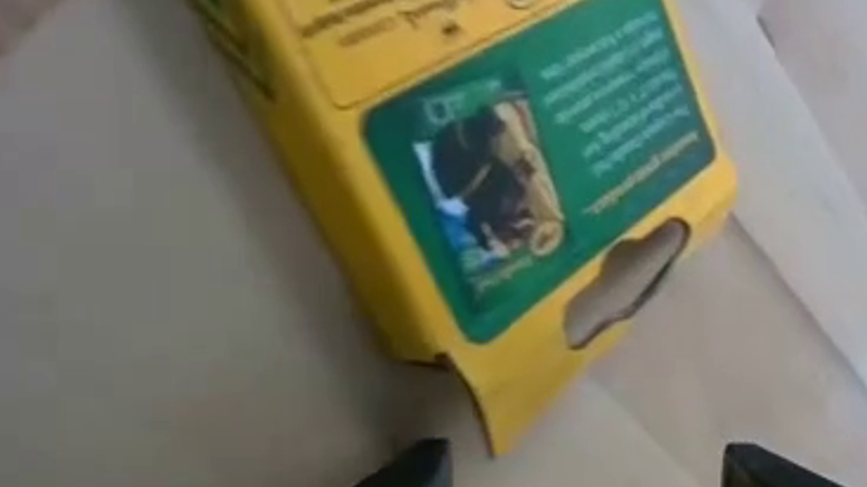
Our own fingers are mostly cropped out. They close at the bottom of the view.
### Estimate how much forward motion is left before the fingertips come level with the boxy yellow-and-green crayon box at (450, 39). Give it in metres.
0.011 metres more.

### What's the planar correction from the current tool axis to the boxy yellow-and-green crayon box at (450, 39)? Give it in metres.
It's 0.019 metres left and 0.058 metres up.

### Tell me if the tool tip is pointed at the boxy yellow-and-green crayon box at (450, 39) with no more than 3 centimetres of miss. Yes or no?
no

